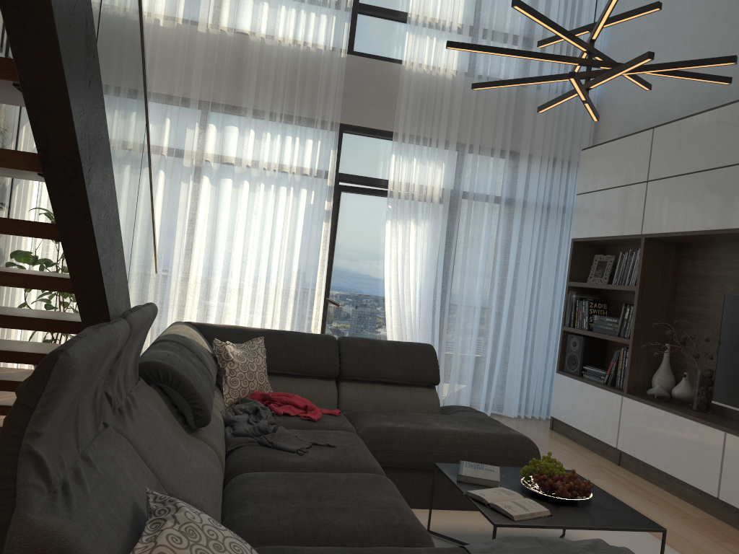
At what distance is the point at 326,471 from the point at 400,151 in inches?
143

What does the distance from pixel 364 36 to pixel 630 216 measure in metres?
2.85

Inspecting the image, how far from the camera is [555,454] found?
15.6 feet

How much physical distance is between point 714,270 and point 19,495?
4.43 metres

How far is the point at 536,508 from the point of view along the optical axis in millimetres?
2429

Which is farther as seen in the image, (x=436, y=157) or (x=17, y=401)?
(x=436, y=157)

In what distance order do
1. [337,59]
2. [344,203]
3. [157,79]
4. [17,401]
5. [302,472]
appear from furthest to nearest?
[344,203], [337,59], [157,79], [302,472], [17,401]

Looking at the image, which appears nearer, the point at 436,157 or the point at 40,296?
the point at 40,296

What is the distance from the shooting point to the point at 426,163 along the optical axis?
5656mm

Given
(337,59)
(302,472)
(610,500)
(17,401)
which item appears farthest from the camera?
(337,59)

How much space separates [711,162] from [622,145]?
1.04m

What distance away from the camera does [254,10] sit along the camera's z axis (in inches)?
211

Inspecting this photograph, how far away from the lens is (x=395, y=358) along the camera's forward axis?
4011 mm

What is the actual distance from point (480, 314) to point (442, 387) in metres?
0.76

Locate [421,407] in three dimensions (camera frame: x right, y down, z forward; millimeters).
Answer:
(316, 798, 3919)

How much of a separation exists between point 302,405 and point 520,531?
1255 millimetres

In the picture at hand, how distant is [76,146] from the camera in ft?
5.13

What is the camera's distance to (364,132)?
579cm

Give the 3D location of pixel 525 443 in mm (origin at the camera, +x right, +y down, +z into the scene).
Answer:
(822, 883, 3381)

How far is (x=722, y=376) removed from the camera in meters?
4.02

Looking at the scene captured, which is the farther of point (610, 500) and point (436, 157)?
point (436, 157)

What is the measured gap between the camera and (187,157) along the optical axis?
17.2 feet

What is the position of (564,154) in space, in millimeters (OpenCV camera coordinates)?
(1826, -1151, 5986)
